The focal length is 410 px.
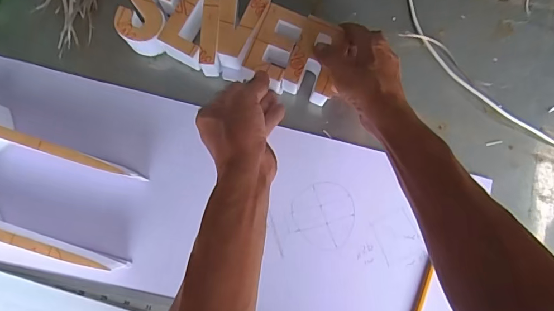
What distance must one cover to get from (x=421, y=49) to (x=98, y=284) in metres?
0.472

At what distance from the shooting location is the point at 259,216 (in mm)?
352

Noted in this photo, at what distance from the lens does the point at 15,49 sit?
0.521 metres

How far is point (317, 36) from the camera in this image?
46.4 centimetres

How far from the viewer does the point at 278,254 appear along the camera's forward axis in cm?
47.1

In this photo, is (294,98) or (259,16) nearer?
(259,16)

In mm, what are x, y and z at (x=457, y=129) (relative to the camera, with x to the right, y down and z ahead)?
(224, -32, 501)

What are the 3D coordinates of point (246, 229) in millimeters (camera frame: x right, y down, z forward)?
(-25, 61, 335)

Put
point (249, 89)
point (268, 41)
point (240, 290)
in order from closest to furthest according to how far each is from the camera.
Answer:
point (240, 290) < point (249, 89) < point (268, 41)

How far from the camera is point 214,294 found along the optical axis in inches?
12.10

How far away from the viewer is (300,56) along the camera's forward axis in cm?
45.9

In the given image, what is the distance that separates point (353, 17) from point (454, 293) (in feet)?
1.168

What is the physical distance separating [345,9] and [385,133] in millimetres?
228

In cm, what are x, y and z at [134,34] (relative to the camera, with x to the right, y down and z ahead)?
(-16.0, -13.6, 46.5)

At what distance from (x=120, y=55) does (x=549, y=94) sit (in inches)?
21.30

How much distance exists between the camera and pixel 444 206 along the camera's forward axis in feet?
0.994

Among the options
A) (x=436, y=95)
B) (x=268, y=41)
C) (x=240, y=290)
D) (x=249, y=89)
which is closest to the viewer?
(x=240, y=290)

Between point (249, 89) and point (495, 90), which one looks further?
point (495, 90)

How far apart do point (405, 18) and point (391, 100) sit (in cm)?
21.0

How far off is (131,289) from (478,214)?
0.370m

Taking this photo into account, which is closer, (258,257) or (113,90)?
(258,257)

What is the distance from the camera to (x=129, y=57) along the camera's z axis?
0.527 m

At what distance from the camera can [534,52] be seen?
0.511 meters
